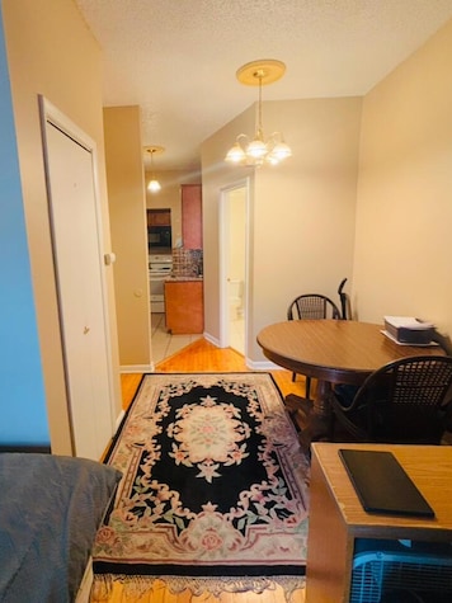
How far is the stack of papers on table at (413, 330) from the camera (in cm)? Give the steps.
Edges: (384, 329), (436, 331)
Physical size ≈ 32.9 cm
Size in the image = √((436 - 384)² + (331 - 329)²) = 52 px
Focal length ≈ 320 px
Distance from the camera = focal length × physical size / size in the image = 320 × 32.9 / 52 = 202.5 cm
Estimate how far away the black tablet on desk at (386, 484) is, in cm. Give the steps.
Edges: (339, 451), (435, 517)
Physical size ≈ 31.0 cm
Size in the image = √((435 - 339)² + (517 - 451)²) = 116 px
Distance from the camera = focal length × physical size / size in the image = 320 × 31.0 / 116 = 85.5 cm
